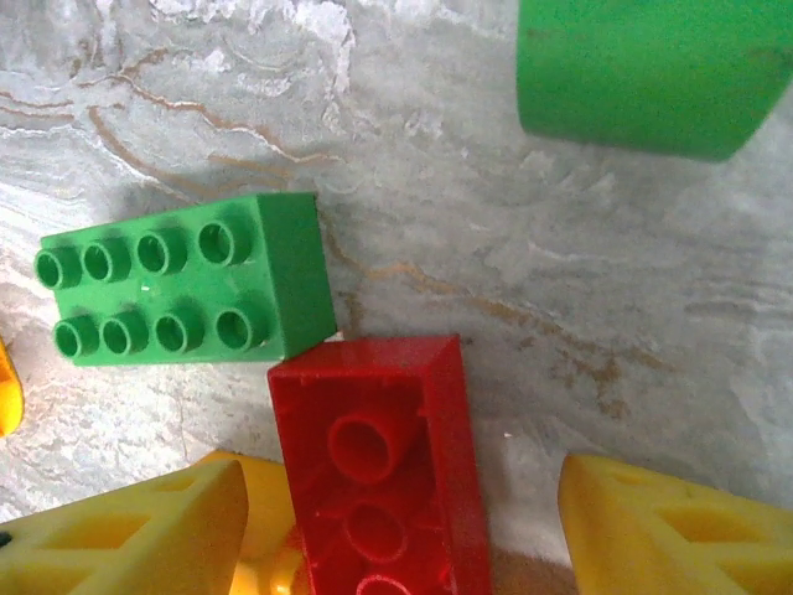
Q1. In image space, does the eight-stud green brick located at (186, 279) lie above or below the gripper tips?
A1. above

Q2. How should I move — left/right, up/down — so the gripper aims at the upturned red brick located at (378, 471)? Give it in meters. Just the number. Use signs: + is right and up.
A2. [-0.005, 0.007]

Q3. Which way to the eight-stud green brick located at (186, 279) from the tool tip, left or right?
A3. left

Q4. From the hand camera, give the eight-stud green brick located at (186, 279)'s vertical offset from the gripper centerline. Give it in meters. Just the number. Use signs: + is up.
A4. 0.034

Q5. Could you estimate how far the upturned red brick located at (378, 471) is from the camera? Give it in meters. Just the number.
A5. 0.086

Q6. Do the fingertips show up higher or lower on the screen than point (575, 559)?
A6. higher

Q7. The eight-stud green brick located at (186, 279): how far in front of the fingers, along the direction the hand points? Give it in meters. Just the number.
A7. 0.020

